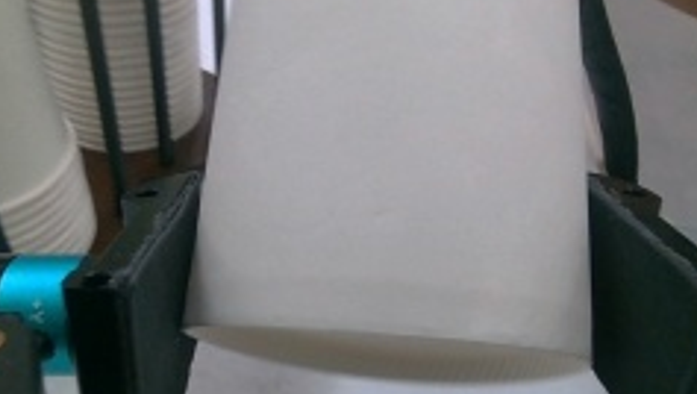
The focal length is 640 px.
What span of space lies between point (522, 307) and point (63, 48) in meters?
0.23

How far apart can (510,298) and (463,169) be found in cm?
1.7

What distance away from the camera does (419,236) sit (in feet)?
0.25

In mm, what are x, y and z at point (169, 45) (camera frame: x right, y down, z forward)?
(-78, -66, 276)

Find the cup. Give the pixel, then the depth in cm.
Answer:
(386, 110), 8.0 cm

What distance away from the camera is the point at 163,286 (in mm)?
82

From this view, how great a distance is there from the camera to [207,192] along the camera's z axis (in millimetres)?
90

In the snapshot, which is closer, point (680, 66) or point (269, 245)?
point (269, 245)

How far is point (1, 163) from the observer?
0.20m

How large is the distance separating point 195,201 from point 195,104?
23.2 cm

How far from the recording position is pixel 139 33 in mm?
247

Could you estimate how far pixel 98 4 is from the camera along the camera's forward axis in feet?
0.69

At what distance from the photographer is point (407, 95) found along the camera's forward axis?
3.17 inches

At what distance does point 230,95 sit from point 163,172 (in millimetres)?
212

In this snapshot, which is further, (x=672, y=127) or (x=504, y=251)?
(x=672, y=127)

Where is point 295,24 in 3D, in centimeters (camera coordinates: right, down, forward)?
(-0.7, -2.3, 8.5)

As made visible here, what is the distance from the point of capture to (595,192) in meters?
0.10
